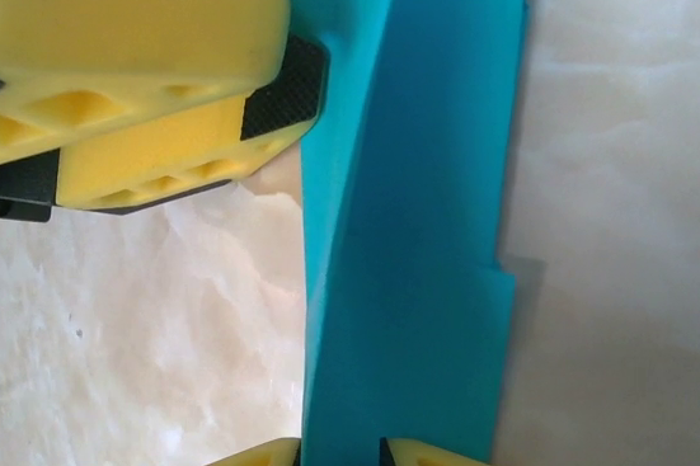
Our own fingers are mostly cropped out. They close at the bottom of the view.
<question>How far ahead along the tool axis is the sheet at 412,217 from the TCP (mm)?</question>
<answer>Still 10 mm.</answer>
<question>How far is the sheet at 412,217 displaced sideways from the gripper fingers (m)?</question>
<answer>About 0.011 m right.</answer>
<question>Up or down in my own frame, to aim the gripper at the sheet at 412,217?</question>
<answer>Go up.</answer>
